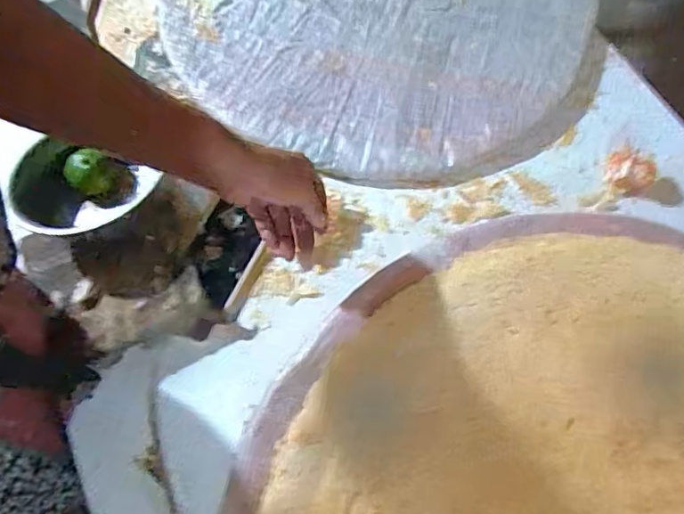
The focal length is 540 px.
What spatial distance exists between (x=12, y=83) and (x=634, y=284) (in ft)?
1.82

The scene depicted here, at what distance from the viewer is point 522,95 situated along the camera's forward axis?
2.147 feet

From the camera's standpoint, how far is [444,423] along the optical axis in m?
0.51

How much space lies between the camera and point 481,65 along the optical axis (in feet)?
2.19

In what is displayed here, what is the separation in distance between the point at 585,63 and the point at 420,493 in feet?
1.84

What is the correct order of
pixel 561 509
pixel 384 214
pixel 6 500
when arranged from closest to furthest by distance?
pixel 561 509
pixel 6 500
pixel 384 214

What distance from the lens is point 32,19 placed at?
379mm

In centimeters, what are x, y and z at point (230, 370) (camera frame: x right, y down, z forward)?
(-11.4, 11.7, 60.2)

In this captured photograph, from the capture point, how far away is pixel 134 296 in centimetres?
61.1

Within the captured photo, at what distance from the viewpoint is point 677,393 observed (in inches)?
19.19

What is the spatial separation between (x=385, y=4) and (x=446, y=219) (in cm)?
32.6

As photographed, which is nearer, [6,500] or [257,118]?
[6,500]

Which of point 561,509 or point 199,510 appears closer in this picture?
point 561,509

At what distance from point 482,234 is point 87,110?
0.40m

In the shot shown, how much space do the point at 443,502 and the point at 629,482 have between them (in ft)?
0.57

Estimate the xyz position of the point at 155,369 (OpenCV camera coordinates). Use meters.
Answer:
(-0.188, 0.113, 0.599)

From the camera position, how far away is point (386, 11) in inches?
28.34

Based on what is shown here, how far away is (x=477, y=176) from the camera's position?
2.110 ft

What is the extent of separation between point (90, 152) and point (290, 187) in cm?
29.9

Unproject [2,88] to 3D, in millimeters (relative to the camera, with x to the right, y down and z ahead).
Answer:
(-228, -116, 394)

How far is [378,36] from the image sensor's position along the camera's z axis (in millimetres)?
710

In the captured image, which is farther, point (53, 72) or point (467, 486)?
point (467, 486)

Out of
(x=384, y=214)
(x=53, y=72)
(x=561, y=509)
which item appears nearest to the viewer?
(x=53, y=72)
